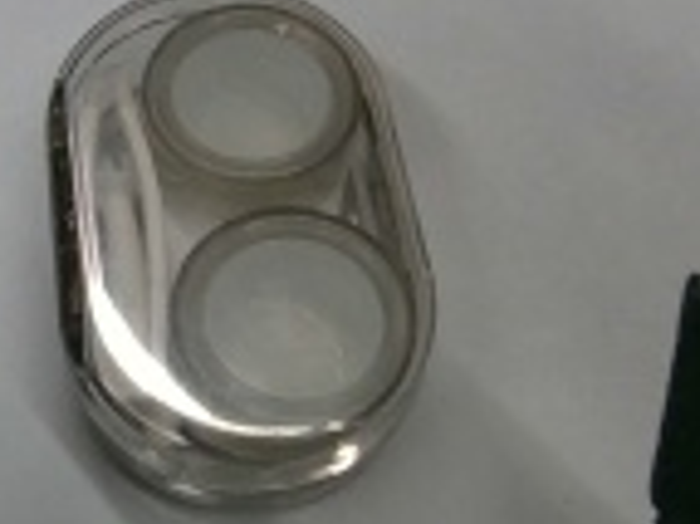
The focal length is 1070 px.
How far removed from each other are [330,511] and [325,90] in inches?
1.91

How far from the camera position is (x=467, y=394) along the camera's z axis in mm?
128

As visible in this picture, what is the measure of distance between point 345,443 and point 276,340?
0.50 inches

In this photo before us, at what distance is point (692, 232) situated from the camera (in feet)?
0.46

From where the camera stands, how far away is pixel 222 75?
126 millimetres

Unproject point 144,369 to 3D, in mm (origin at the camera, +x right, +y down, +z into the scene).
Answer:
(-21, 11, 109)

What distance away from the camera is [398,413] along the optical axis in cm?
11.7

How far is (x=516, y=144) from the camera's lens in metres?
0.14

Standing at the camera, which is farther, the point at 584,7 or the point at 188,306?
the point at 584,7

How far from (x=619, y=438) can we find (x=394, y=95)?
52 mm

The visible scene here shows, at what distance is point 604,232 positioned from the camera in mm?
139

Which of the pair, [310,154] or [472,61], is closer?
[310,154]

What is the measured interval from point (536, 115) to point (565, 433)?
43 mm

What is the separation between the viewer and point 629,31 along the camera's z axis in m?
0.15

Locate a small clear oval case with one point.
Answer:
(232, 266)

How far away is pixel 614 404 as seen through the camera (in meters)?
0.13

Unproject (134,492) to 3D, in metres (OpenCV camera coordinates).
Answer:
(-0.024, 0.026, 0.118)
